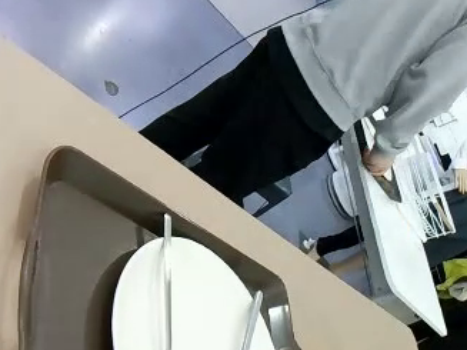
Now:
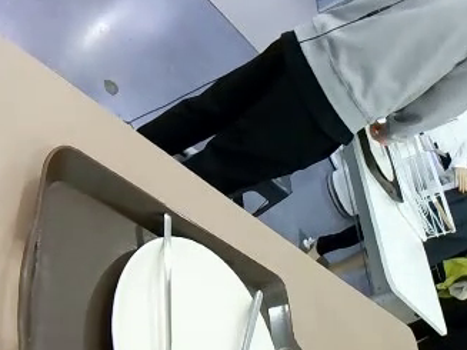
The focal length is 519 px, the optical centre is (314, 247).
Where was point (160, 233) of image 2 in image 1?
[160, 233]
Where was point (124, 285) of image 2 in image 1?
[124, 284]
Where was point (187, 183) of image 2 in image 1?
[188, 184]
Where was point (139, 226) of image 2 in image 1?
[139, 226]
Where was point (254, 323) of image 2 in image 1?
[254, 323]
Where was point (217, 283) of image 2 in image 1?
[217, 283]
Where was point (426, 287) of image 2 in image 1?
[426, 288]
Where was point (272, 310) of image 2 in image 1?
[272, 311]
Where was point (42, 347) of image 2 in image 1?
[42, 347]
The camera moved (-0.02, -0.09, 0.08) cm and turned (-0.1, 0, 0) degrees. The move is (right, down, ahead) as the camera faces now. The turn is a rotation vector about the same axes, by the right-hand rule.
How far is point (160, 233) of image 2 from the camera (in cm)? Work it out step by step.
Same point in image 1: (160, 233)
Lens distortion: too large to triangulate
Estimated depth ≈ 52.9 cm
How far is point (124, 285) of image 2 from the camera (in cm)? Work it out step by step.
Same point in image 1: (124, 284)
Lens distortion: too large to triangulate
Estimated depth ≈ 43.2 cm
